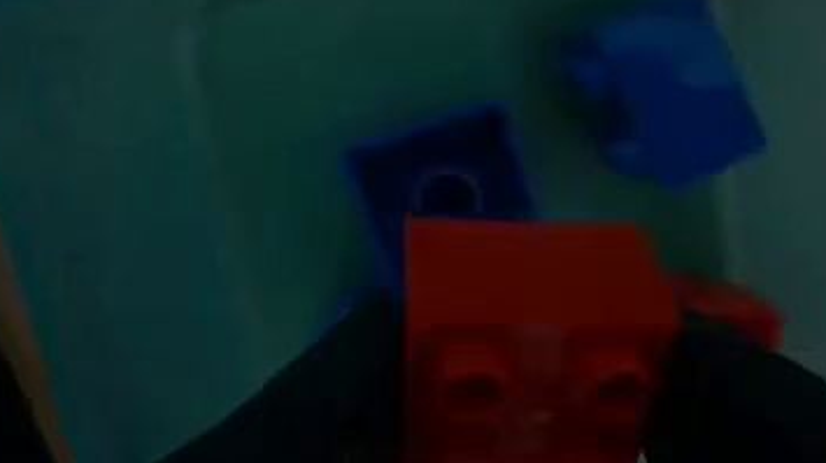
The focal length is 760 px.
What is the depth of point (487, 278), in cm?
9.0
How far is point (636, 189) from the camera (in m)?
0.168
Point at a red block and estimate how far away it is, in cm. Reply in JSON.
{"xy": [545, 315], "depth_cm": 8.4}
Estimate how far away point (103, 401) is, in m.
0.176
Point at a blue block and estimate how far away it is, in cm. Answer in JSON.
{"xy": [440, 171], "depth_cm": 13.5}
